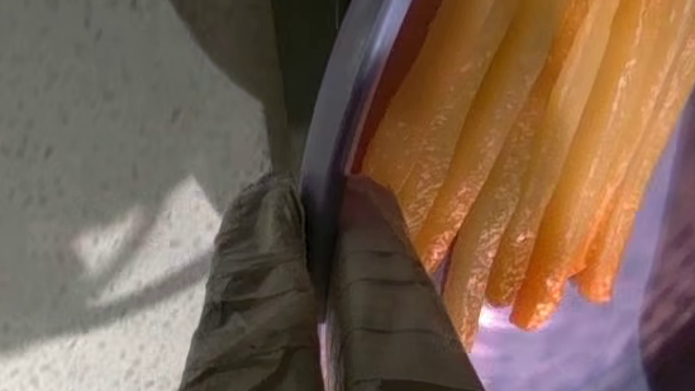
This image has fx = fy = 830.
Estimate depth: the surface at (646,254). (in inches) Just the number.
8.9
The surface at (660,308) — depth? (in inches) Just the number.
9.2
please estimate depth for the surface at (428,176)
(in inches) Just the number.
5.8
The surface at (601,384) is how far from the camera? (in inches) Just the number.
8.9
